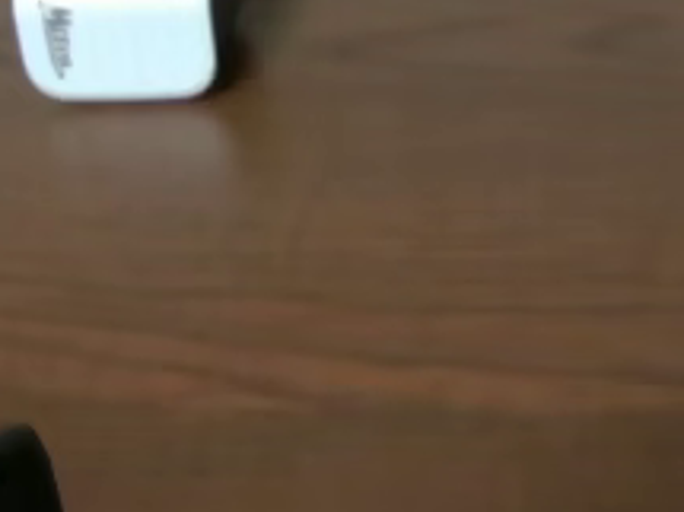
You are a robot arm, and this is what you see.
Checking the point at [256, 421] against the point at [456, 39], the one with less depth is the point at [256, 421].
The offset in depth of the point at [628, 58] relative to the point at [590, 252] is 11.3 cm.
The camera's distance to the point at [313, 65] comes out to 51.4 cm.
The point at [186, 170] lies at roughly 45.1 cm from the camera.
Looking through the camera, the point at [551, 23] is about 52.8 cm away.
